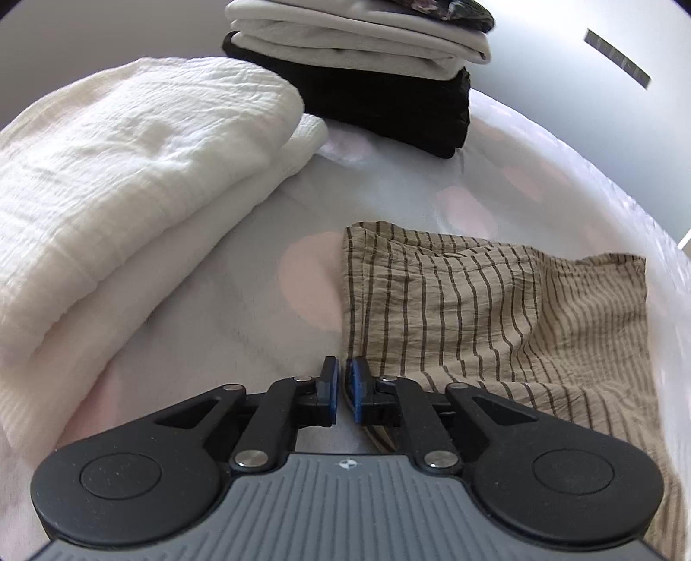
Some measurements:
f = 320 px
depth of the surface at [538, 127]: 29 inches
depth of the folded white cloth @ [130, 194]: 5 inches
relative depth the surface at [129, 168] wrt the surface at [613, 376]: -3 inches
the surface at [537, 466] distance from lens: 2 inches
